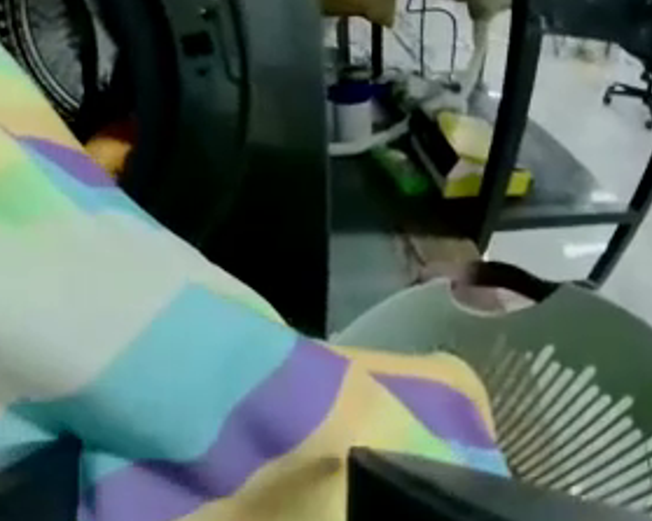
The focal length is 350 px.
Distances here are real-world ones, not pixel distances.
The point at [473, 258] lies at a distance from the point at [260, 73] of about 605 millimetres.
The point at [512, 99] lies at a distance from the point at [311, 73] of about 464 millimetres.
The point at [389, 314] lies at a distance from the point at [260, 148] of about 156 millimetres.
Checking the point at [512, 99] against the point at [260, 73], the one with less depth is the point at [260, 73].
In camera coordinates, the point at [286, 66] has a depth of 229 millimetres.
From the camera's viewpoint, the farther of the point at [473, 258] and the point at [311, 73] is the point at [473, 258].
